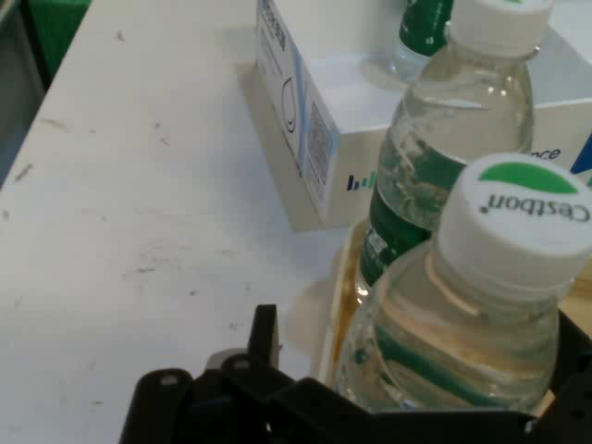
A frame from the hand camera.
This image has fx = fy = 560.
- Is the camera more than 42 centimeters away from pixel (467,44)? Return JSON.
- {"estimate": false}
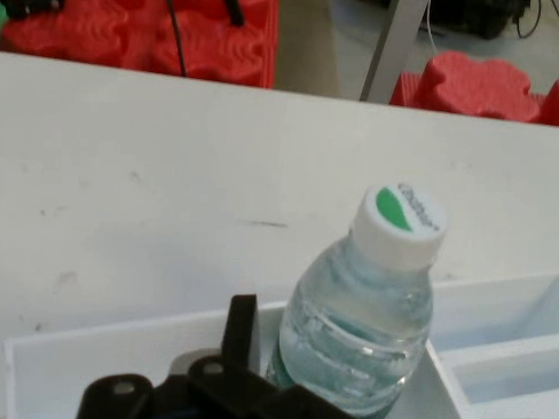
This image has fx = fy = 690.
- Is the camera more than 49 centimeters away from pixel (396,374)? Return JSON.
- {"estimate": false}
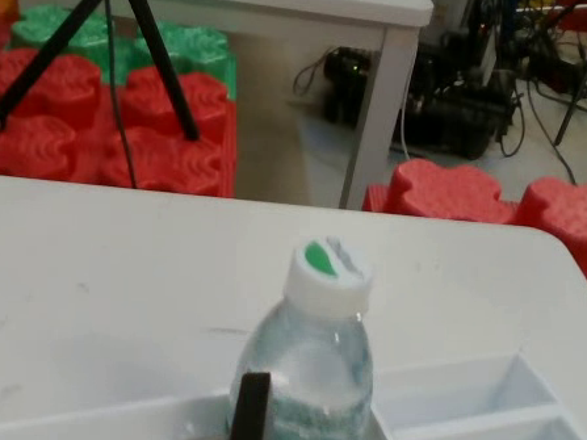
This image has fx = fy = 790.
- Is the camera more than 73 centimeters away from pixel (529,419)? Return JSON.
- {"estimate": false}
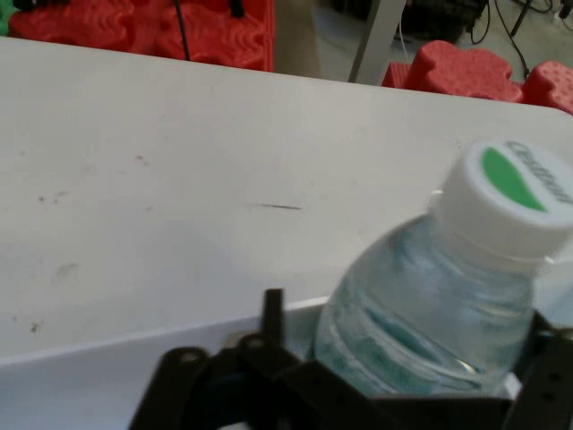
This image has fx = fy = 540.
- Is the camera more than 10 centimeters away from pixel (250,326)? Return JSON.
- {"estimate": true}
